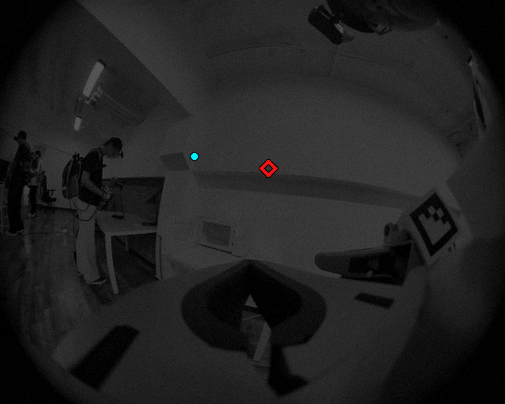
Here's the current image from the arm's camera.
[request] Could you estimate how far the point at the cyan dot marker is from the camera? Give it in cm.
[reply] 121.8
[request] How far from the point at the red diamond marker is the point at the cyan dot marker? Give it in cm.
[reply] 83.7
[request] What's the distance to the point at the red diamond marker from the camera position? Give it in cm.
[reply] 104.6
